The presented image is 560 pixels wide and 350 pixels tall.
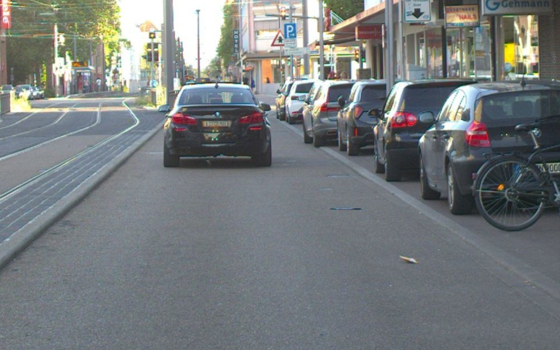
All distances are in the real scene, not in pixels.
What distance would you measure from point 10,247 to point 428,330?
6.05 metres

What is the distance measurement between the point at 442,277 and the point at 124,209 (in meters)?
8.68

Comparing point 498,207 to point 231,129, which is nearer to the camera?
point 498,207

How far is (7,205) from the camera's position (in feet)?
76.8

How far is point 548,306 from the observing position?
43.7 feet

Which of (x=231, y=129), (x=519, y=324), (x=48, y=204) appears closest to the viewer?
(x=519, y=324)

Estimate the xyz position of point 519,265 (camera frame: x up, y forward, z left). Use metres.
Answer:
(-0.74, 15.96, -1.97)

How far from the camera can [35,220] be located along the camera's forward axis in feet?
65.9

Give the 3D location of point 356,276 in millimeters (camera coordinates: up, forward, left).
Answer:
(-794, 15330, -606)

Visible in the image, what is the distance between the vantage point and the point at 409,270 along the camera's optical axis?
15742 mm

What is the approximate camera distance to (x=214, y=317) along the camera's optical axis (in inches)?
499

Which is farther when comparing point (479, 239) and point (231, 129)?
point (231, 129)

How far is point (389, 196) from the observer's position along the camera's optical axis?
25.9 meters

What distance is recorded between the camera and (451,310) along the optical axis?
513 inches

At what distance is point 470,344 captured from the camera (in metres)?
11.4

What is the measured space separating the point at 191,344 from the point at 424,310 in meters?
2.24

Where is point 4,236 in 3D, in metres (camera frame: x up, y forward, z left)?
(-0.58, 18.44, 2.64)

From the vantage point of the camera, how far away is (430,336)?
38.2ft

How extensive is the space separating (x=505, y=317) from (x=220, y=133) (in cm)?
1990

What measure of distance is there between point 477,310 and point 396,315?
0.66 m

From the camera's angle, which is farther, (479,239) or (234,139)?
(234,139)

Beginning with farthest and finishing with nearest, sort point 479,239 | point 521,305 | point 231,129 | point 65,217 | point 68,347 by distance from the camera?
point 231,129
point 65,217
point 479,239
point 521,305
point 68,347

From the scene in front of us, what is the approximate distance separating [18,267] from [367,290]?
3038 millimetres
